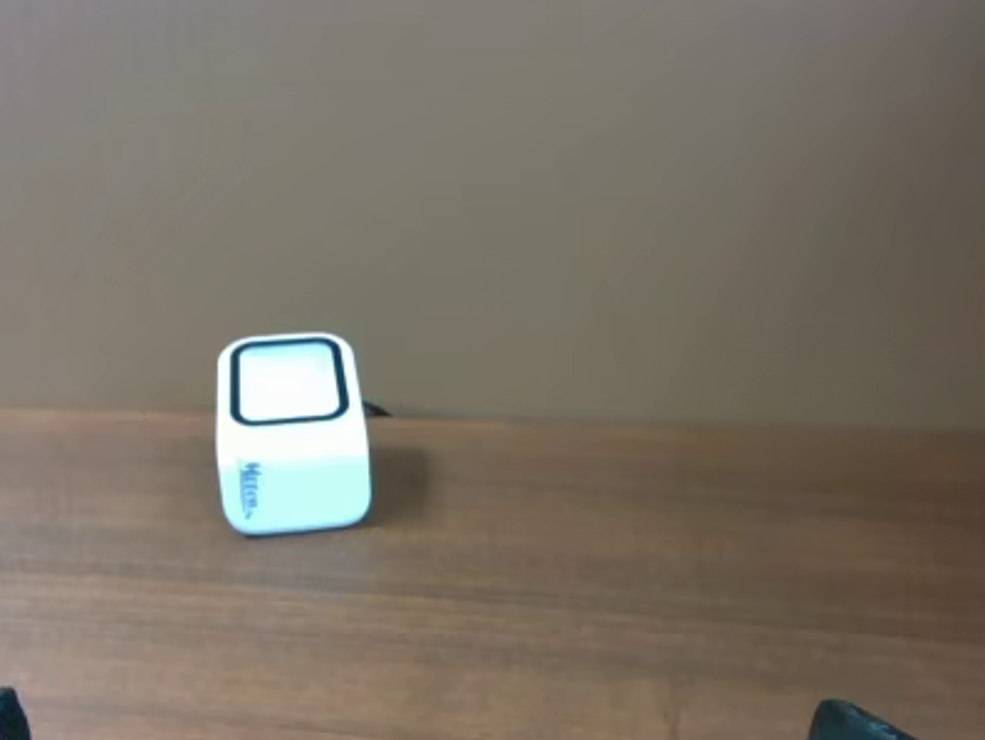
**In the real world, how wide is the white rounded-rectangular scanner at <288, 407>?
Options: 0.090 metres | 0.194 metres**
0.090 metres

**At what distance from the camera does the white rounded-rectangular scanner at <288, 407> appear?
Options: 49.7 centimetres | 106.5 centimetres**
49.7 centimetres

